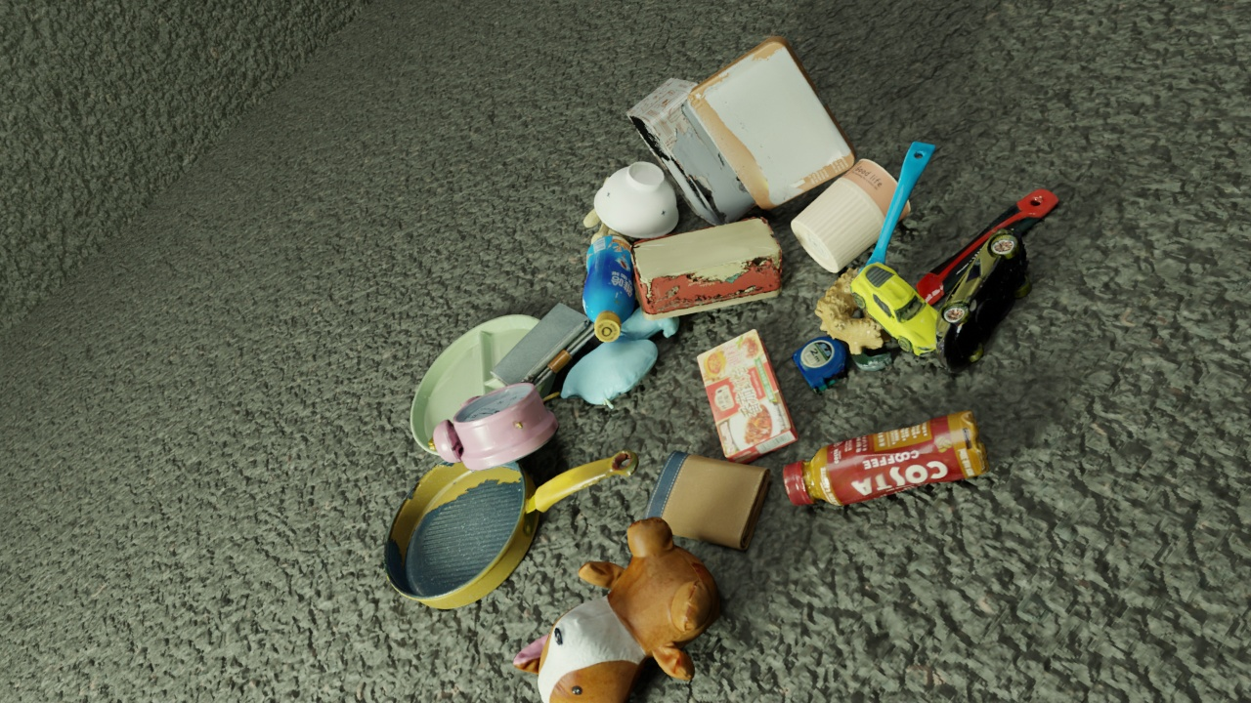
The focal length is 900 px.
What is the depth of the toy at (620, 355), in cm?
108.0
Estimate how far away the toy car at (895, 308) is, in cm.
87.2
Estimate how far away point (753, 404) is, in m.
0.949
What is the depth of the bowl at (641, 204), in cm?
120.9
